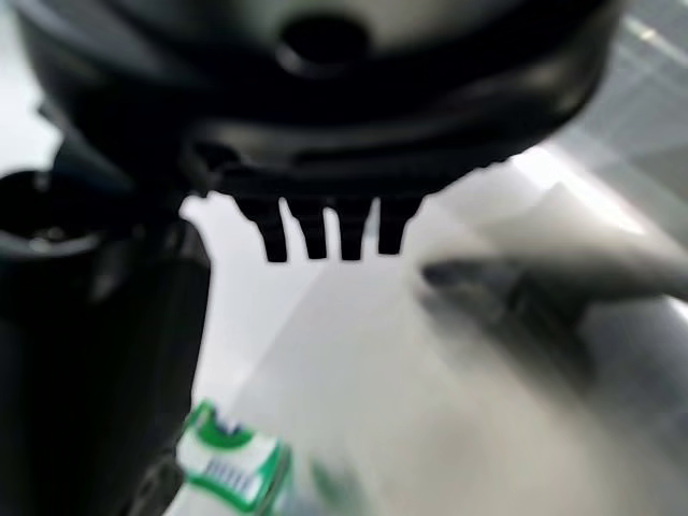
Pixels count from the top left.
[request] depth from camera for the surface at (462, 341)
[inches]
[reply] 7.1 inches.
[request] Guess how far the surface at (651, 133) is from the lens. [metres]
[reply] 0.148 metres.
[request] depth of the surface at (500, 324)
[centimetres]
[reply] 17.3 centimetres.
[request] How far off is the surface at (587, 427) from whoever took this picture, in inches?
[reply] 5.5 inches.
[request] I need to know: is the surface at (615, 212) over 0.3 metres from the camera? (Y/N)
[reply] N.
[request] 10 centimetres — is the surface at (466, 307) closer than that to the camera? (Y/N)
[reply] N.
